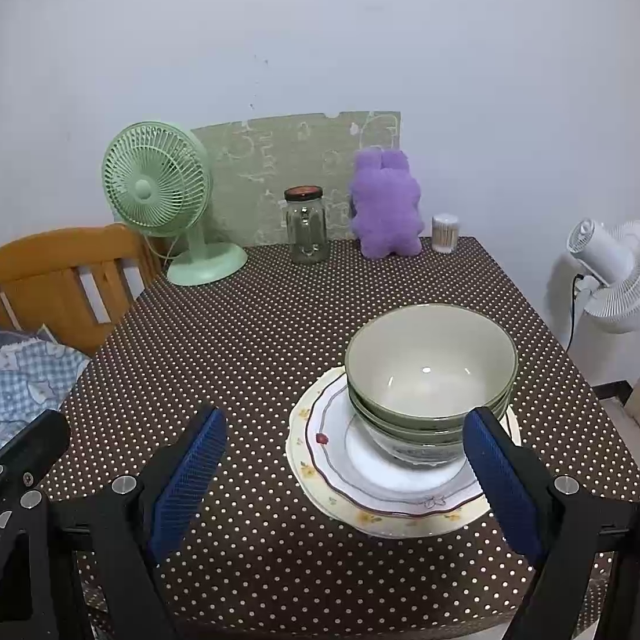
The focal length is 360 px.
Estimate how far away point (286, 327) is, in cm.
50.9
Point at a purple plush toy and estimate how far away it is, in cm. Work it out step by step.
Position in the image: (386, 194)
Edges: (353, 204), (419, 199)
Size in the image = √((419 - 353)² + (204 - 199)²) = 66 px
True size ≈ 12.8 cm
Depth = focal length · true size / size in the image = 360 · 12.8 / 66 = 69.8 cm
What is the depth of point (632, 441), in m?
0.985
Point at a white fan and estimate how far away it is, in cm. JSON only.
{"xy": [628, 260], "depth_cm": 60.5}
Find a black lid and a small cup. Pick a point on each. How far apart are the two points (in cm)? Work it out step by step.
Black lid: pixel (303, 191), depth ≈ 62.2 cm
Small cup: pixel (444, 228), depth ≈ 66.7 cm
Gap across the image ≈ 27.6 cm
Depth gap = 66.7 - 62.2 = 4.5 cm
Straight-line distance = √(gap across the image² + depth gap²) = √(27.6² + 4.5²) = 28.0 cm
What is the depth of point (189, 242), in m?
0.657
